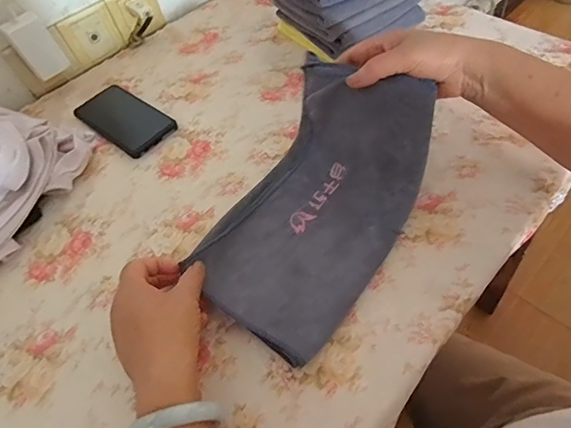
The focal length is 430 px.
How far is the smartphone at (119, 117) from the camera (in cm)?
60.6
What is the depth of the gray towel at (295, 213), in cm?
42.4
